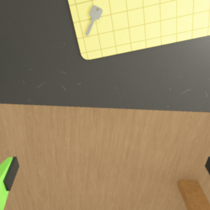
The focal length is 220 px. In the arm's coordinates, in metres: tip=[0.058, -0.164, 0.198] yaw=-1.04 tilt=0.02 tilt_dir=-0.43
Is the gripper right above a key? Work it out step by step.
Key: pixel (94, 16)
Where the gripper would land: (97, 34)
Gap right in the image ≈ -0.006 m
Gap up in the image ≈ 0.029 m
Image right, in the arm's axes = (cos(yaw), sin(yaw)) = (cos(-1.04), sin(-1.04)) = (0.506, -0.862)
Image up, in the arm's axes = (-sin(yaw), cos(yaw)) = (0.862, 0.506)
Move = gap right · image right + gap up · image up = -0.006 · (0.506, -0.862) + 0.029 · (0.862, 0.506) = (0.022, 0.020) m
New position = tip + move = (0.058, -0.164) + (0.022, 0.020) = (0.080, -0.144) m
Length of the move = √(0.022² + 0.020²) = 0.030 m
Lined up (within 0.02 m)? 0.030 ≥ 0.02, so no
